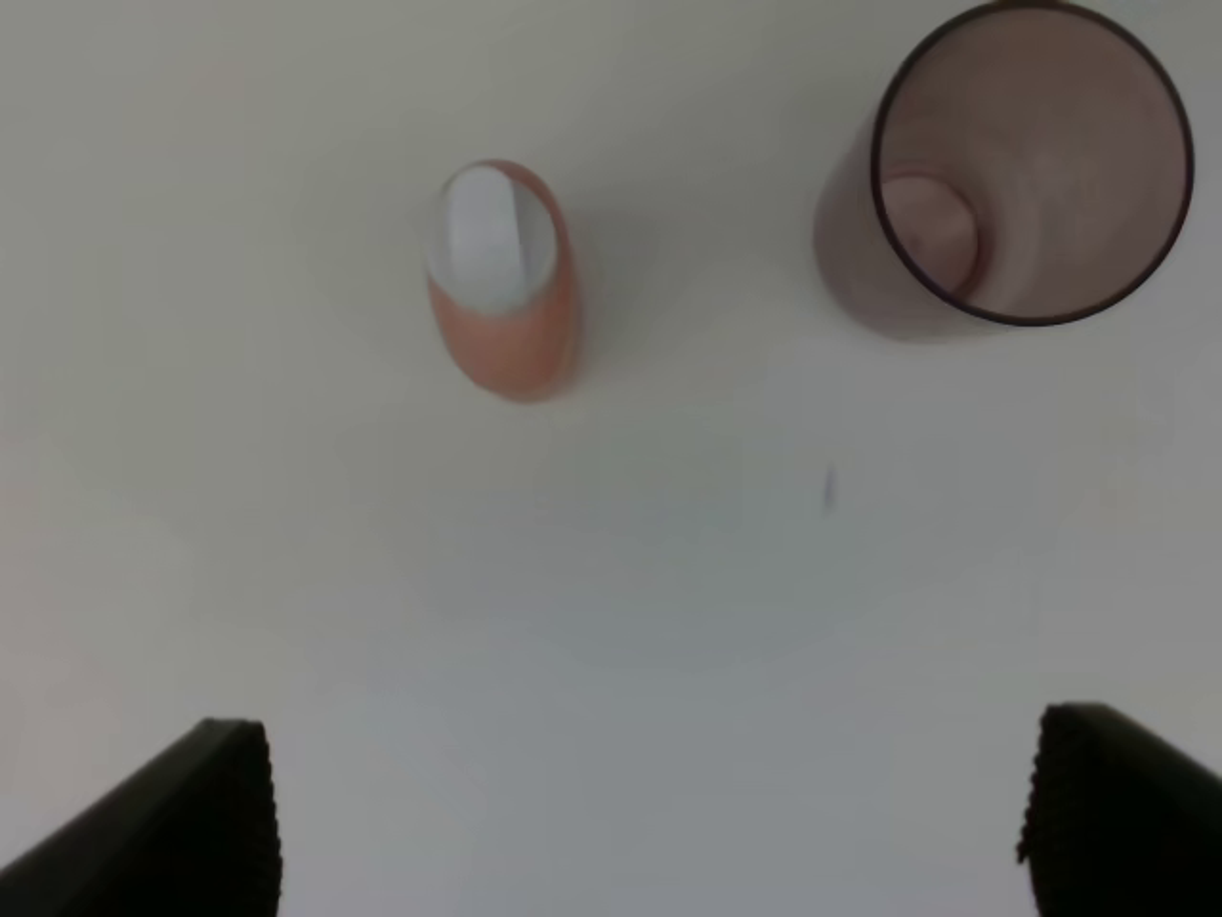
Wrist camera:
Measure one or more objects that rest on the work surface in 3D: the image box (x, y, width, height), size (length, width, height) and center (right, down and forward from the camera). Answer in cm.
orange bottle: [428, 160, 152, 241], [4.5, 3.0, 11.5], [-2.3, -3.8, 29.1] cm

